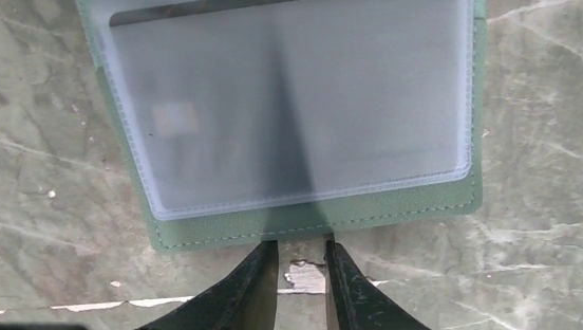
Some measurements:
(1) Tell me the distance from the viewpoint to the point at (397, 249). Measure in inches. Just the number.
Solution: 5.9
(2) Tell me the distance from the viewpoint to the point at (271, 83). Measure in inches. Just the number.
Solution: 4.9
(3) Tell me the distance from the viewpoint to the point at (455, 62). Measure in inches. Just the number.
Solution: 4.7
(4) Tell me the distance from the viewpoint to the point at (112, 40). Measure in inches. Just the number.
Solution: 4.9
